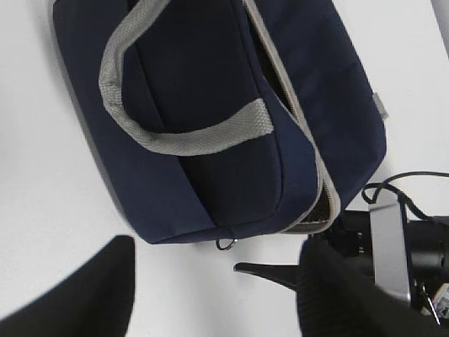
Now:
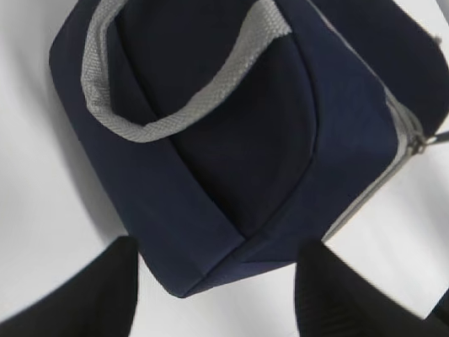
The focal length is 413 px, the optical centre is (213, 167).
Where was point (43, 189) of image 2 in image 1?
[40, 122]
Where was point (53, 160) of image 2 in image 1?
[54, 99]
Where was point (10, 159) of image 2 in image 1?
[15, 90]
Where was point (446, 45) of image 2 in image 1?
[439, 70]
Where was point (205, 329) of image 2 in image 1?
[165, 279]
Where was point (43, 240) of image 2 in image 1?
[32, 168]
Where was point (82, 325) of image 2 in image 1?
on the gripper
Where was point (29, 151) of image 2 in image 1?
[34, 86]
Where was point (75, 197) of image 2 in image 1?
[68, 136]
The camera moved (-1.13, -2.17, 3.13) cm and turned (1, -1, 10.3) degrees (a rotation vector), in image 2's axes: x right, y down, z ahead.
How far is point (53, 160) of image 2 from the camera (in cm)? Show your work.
In image 1: (54, 99)
Lens distortion: small
Without the rotation = (54, 99) rotated by (-1, 1, -10.3) degrees = (54, 135)
Disparity in y = 135 - 160 = -25 px
Pixels from centre = 135 - 167 = -32 px
Depth = (focal length · move down - pixels from centre · move ahead) / disparity = (413 · (-2.17) - (-32) · 3.13) / (-25) = (-896.21 - (-100.16)) / (-25) = -796.05 / (-25) = 31.8 cm
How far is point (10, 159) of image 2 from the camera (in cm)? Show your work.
In image 1: (15, 90)
Lens distortion: small
Without the rotation = (15, 90) rotated by (-1, 1, -10.3) degrees = (14, 134)
Disparity in y = 134 - 159 = -25 px
Pixels from centre = 134 - 167 = -33 px
Depth = (focal length · move down - pixels from centre · move ahead) / disparity = (413 · (-2.17) - (-33) · 3.13) / (-25) = (-896.21 - (-103.29)) / (-25) = -792.92 / (-25) = 31.7 cm
